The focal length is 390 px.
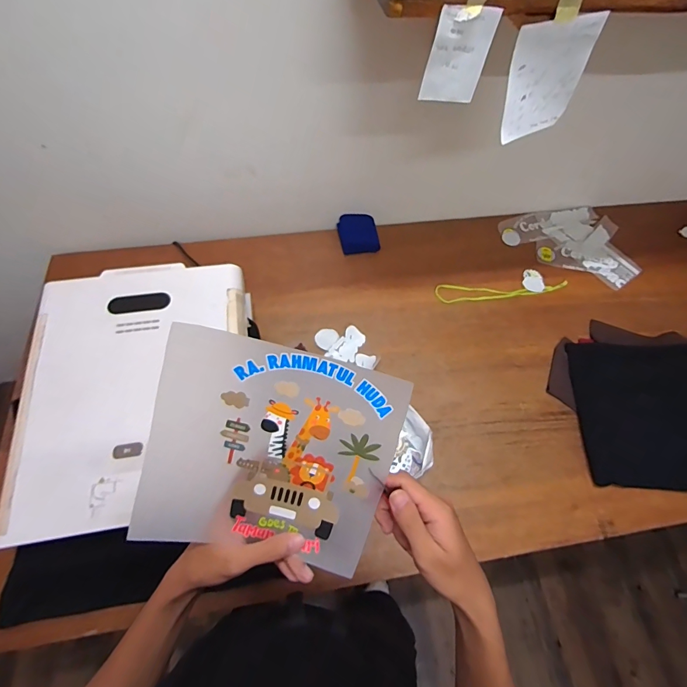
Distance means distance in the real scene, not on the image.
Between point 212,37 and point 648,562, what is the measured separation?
7.116 ft

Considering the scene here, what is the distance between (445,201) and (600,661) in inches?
65.42

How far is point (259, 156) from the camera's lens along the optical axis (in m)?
0.975

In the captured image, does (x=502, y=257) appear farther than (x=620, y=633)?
No

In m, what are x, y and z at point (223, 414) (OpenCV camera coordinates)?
(-0.105, 0.062, 0.339)

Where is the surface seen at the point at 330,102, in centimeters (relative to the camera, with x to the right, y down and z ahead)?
(-3.0, -58.1, 93.3)

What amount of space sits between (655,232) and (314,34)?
1173 millimetres

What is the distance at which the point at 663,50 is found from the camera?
0.987 metres

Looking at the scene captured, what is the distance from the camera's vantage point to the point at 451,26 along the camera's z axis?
476 mm

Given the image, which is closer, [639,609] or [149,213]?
[149,213]

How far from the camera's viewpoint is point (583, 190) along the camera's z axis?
49.28 inches

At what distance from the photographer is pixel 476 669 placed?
34.2cm

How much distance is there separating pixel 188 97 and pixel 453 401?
87.2 centimetres

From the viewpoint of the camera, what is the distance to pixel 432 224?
1.204 metres

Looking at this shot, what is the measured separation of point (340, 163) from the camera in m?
1.049

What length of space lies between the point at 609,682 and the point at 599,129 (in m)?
1.797

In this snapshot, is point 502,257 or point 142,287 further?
point 502,257

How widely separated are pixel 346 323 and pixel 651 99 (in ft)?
3.491

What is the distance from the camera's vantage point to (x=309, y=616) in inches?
20.79

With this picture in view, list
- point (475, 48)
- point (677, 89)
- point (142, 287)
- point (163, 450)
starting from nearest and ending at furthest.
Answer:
point (163, 450)
point (475, 48)
point (142, 287)
point (677, 89)

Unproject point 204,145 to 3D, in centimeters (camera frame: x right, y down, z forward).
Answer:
(-31.9, -45.6, 89.0)

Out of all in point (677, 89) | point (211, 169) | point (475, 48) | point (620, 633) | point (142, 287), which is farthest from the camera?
point (620, 633)

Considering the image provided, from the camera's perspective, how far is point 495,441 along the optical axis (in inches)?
34.55
